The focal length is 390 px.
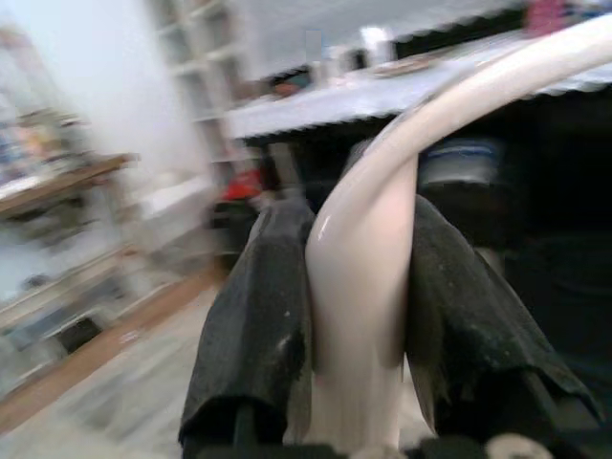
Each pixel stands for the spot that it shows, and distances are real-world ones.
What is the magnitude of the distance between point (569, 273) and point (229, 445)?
1072 mm

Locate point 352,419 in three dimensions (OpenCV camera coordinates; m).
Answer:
(0.009, 0.040, 0.079)

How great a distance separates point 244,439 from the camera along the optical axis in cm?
6.1

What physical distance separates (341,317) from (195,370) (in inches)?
1.06

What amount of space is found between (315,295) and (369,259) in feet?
0.04

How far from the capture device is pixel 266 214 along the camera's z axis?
83 mm

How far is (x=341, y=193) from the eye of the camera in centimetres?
6.4

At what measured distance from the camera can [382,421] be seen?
81mm

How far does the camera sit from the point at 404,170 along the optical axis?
0.06m

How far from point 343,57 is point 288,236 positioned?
48.71 inches

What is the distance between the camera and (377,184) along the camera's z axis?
0.06 meters

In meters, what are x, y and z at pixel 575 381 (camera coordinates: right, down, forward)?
(0.046, 0.027, 0.067)

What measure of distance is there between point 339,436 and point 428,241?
1.78 inches

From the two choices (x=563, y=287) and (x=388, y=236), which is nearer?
(x=388, y=236)

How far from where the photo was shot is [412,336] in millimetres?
69

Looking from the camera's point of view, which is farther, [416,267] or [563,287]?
[563,287]

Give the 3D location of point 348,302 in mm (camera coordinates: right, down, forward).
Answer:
(7, 14, 68)

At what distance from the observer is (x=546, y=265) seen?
37.57 inches

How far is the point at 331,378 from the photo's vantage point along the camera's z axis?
7.5 centimetres
